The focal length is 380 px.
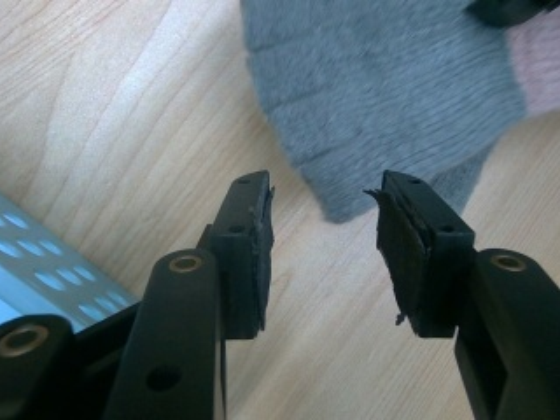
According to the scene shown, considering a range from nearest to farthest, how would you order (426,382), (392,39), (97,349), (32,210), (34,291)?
(97,349) < (34,291) < (392,39) < (32,210) < (426,382)

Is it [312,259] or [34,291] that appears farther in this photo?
[312,259]

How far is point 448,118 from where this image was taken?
0.467ft

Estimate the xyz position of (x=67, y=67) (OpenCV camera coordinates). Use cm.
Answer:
(-9.1, -6.1, 16.7)

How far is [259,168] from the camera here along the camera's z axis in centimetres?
17.6

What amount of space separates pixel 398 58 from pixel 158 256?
127 mm

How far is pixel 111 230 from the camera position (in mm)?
165

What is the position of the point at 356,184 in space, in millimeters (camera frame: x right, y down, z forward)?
(27, -9, 134)

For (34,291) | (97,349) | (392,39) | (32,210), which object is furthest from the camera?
(32,210)

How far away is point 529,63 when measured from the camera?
14.8 centimetres

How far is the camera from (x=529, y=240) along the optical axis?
0.20m

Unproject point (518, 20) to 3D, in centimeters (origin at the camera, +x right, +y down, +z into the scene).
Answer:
(8.5, -6.8, 13.0)

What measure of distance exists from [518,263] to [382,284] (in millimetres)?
114

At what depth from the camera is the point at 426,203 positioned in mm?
87

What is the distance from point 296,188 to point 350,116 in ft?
0.17

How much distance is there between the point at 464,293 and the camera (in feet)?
0.25

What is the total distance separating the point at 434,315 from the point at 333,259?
3.92 inches

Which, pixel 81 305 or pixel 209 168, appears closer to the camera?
pixel 81 305

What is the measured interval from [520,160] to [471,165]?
34mm

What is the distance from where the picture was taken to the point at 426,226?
7.9 cm

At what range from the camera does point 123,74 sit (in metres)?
0.17

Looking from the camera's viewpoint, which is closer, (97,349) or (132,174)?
(97,349)
